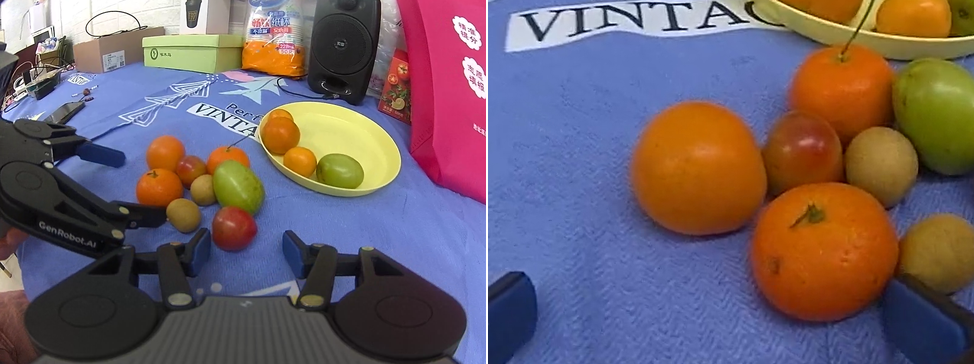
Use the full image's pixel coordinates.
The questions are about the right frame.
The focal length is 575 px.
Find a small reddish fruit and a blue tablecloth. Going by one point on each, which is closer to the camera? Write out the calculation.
Small reddish fruit: pixel (801, 149), depth ≈ 18.2 cm
Blue tablecloth: pixel (531, 126), depth ≈ 22.2 cm
Comparison: 18.2 < 22.2
Answer: small reddish fruit
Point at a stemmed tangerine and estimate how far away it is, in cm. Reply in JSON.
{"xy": [842, 89], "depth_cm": 19.5}
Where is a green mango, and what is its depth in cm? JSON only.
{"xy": [946, 114], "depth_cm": 17.5}
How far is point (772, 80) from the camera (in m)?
0.242
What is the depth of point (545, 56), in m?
0.255
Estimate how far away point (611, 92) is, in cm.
23.6
